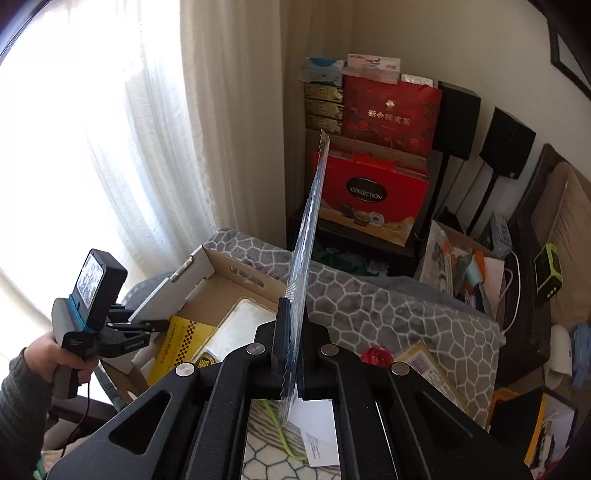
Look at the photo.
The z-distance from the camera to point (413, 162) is 0.547 meters.
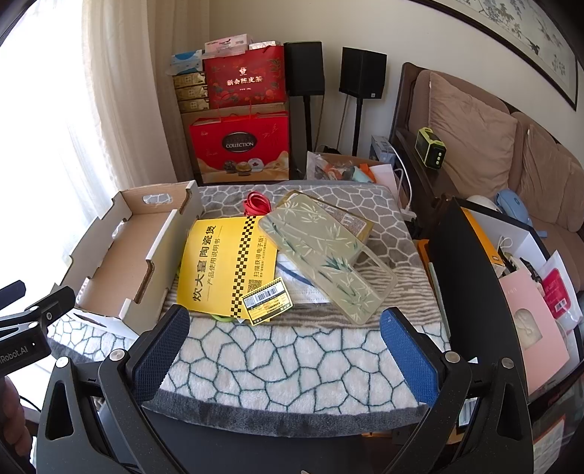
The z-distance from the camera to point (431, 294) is 0.258 meters.
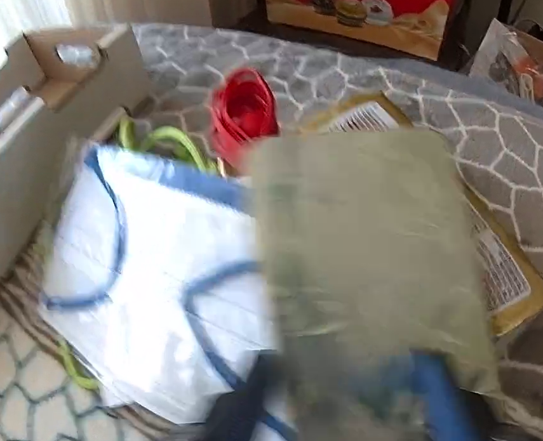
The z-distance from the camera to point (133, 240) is 0.158 meters.
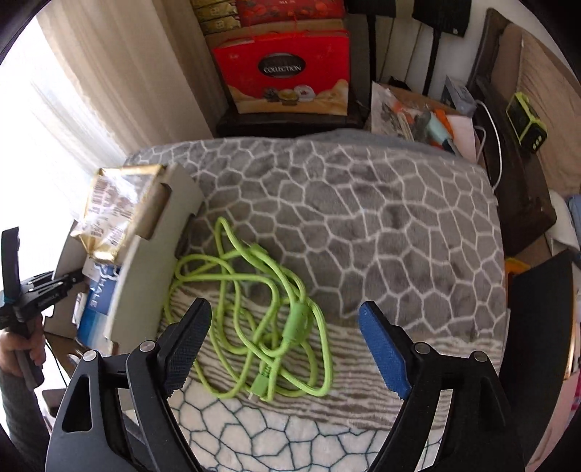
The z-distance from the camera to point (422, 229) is 0.192 meters.
